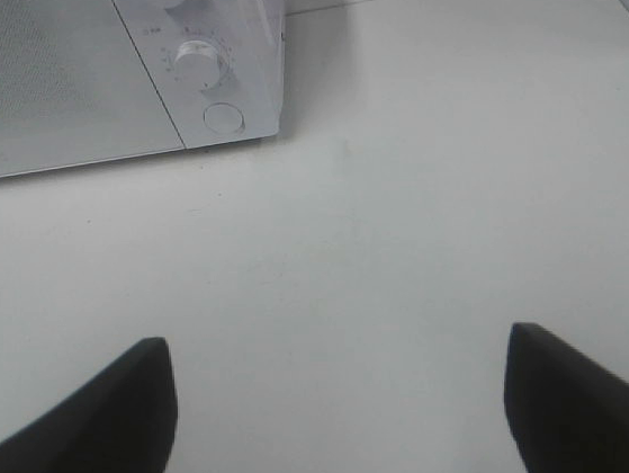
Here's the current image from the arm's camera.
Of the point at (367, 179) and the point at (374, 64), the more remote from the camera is the point at (374, 64).
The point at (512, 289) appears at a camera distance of 408mm.
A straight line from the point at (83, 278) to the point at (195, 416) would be 163mm long.
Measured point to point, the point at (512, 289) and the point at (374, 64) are 308mm apart.
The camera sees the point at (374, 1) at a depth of 686mm.
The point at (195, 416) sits 383mm from the camera.
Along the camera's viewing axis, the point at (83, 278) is 469mm out.
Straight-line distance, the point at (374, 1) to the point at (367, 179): 305mm.
